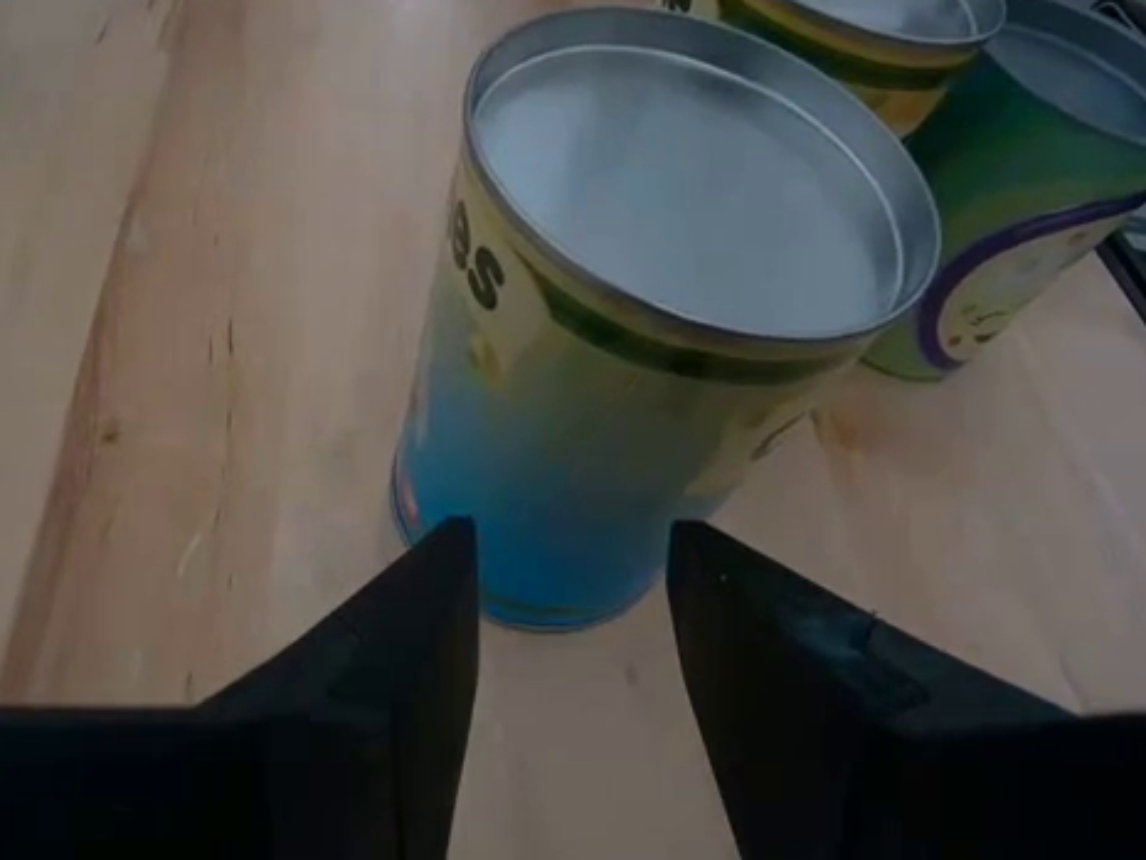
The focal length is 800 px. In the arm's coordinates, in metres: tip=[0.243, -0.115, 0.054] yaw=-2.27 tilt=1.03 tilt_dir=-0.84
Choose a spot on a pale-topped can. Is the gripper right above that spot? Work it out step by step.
Pale-topped can: at (681, 296)
Spot straight below the gripper: (492, 709)
Offset right in the picture ≈ 0.003 m
Offset up in the picture ≈ 0.021 m
Picture right, in the arm's axes = (cos(yaw), sin(yaw)) = (cos(-2.27), sin(-2.27)) = (-0.644, -0.765)
Picture up, in the arm's axes = (-sin(yaw), cos(yaw)) = (0.765, -0.644)
Move = offset right × picture right + offset up × picture up = 0.003 × (-0.644, -0.765) + 0.021 × (0.765, -0.644) = (0.014, -0.016) m
Goal = tip + move = (0.243, -0.115) + (0.014, -0.016) = (0.257, -0.131) m
Length of the move = √(0.014² + (-0.016)²) = 0.021 m
Lined up (within 0.02 m)? 0.021 ≥ 0.02, so no
